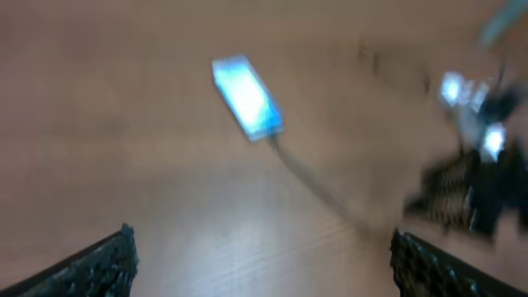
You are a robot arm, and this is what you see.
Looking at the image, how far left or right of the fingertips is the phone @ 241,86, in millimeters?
About 44 millimeters to the left, I think.
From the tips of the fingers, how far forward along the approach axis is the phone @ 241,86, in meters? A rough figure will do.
0.43 meters or so.
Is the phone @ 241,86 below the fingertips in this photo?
No.
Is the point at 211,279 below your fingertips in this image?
Yes.
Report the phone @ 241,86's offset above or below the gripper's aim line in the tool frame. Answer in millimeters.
Move the gripper 43 millimeters down.
